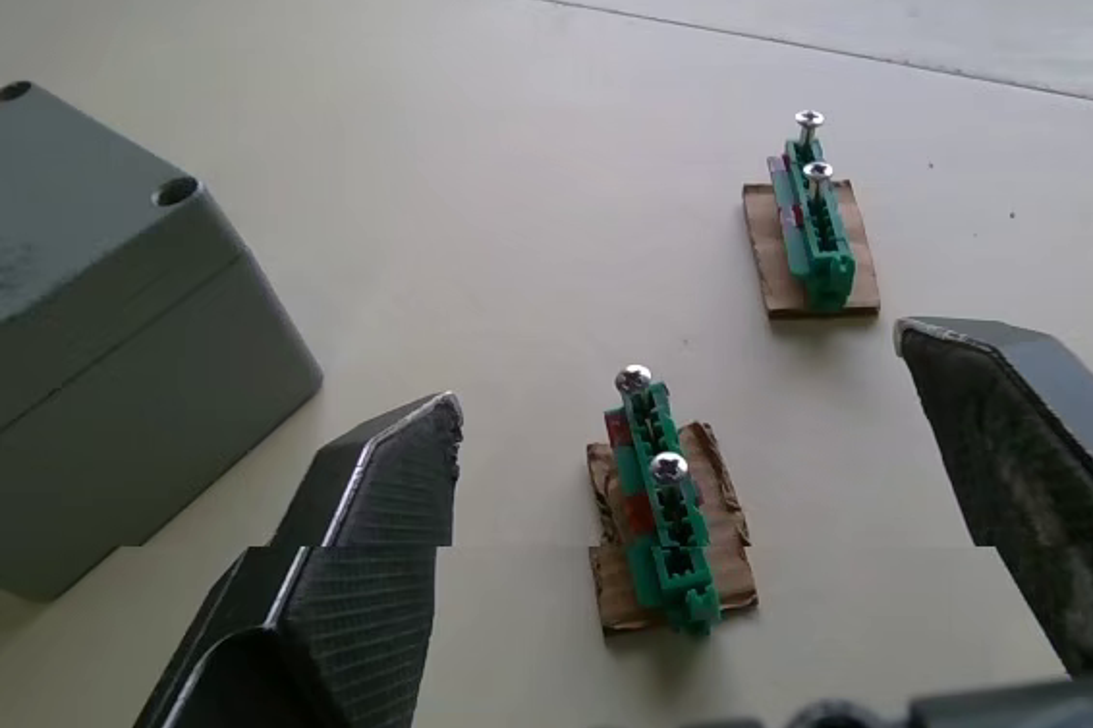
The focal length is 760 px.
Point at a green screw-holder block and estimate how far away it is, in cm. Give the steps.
Location: (817, 242)
Edge pixels: (782, 233), (840, 217)
Size in the image = √((840 - 782)² + (233 - 217)²) = 60 px
True size ≈ 1.3 cm
Depth = focal length · true size / size in the image = 760 · 1.3 / 60 = 16.5 cm
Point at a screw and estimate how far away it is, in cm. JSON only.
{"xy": [808, 116], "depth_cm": 17.6}
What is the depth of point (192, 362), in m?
0.14
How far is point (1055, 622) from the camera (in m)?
0.07
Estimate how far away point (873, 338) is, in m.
0.16
